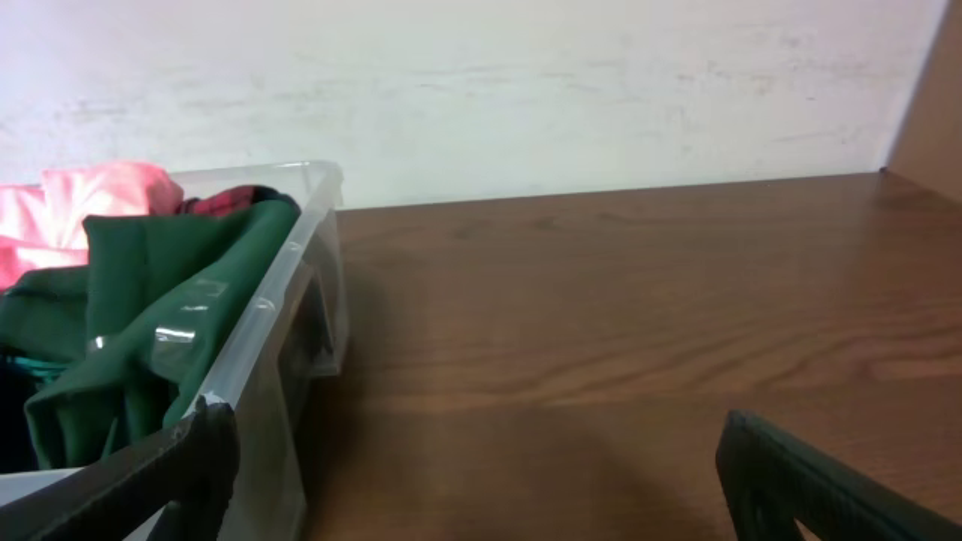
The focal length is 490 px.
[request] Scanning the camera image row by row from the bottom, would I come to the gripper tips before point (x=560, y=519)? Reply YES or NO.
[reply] NO
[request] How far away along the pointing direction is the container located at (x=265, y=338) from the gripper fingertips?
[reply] 3.8 inches
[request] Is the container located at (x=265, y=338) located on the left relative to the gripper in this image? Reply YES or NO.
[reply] YES
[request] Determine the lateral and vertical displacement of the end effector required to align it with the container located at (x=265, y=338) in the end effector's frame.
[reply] 3.4 inches to the left, 1.5 inches down
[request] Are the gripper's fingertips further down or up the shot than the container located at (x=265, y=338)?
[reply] down
